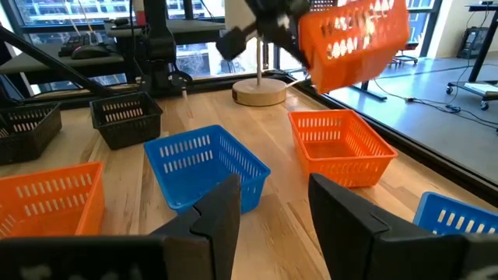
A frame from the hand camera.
Say whether the arm needs to shift left or right to align with the blue basket @ (198, 155).
=> left
Is the orange basket @ (345, 150) still farther away than 600 millimetres along the line the tool tip is pointing? Reply YES or NO.
=> NO
Left or right of the gripper: the black basket @ (130, 121)?
=> left
